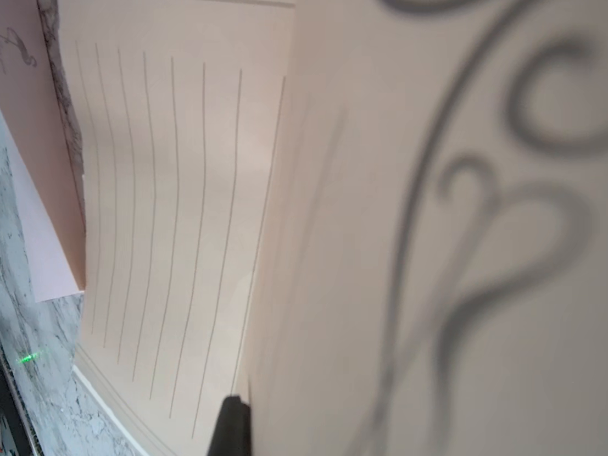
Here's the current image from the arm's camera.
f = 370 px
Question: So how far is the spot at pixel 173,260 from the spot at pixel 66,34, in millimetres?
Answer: 107 mm.

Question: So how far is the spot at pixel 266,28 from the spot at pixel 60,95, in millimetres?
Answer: 137 mm.

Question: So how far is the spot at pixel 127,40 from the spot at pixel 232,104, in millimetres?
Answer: 54 mm.

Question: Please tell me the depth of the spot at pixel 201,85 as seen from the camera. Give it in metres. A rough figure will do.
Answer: 0.11 m.

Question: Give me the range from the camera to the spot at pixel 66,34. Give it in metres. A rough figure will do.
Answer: 0.14 m.

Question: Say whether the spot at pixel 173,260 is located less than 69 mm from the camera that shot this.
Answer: No.

